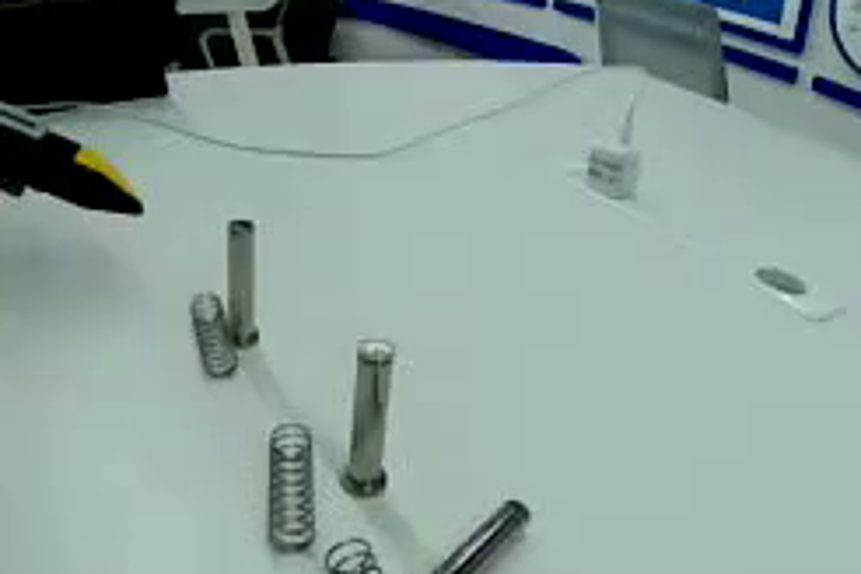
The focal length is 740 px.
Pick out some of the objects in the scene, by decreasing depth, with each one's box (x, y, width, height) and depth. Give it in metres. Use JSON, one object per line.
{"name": "gray mesh chair", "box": [196, 4, 94, 66], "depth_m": 2.248}
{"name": "metal spring", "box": [189, 294, 49, 84], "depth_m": 0.311}
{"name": "metal spring", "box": [266, 424, 49, 129], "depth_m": 0.255}
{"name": "metal bolt", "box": [340, 340, 56, 157], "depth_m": 0.253}

